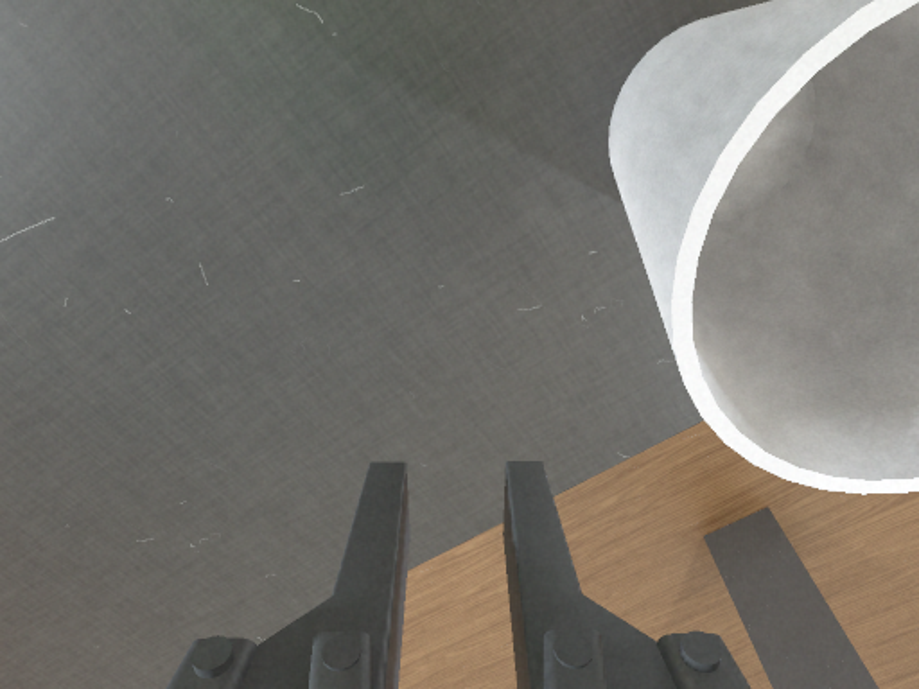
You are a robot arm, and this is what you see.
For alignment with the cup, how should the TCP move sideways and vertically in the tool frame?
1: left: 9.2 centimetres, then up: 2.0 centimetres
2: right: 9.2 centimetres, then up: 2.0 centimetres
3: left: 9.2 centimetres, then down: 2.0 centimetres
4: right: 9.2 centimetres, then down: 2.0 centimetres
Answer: 2: right: 9.2 centimetres, then up: 2.0 centimetres
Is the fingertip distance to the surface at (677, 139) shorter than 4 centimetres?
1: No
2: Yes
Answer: 1: No
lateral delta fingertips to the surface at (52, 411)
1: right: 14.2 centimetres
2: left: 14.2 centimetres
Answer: 2: left: 14.2 centimetres
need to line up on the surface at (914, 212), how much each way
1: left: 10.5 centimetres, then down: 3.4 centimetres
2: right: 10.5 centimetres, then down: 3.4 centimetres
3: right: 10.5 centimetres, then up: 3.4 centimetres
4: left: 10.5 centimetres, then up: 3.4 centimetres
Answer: 3: right: 10.5 centimetres, then up: 3.4 centimetres
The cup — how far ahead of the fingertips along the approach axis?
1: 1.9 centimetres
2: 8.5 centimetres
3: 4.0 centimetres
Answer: 2: 8.5 centimetres
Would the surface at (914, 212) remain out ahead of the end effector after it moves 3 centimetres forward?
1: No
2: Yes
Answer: 2: Yes
